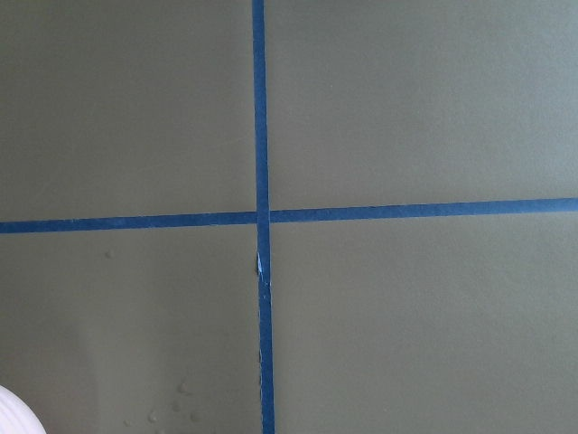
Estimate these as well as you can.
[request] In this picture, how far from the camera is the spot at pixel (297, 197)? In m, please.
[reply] 0.339 m
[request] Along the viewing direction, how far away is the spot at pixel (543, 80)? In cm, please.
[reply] 33.3 cm
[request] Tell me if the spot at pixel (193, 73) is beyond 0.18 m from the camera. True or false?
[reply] True
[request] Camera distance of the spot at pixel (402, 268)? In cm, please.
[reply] 32.9 cm
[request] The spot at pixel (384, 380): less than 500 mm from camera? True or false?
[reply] True
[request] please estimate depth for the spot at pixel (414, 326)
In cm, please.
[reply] 32.5 cm
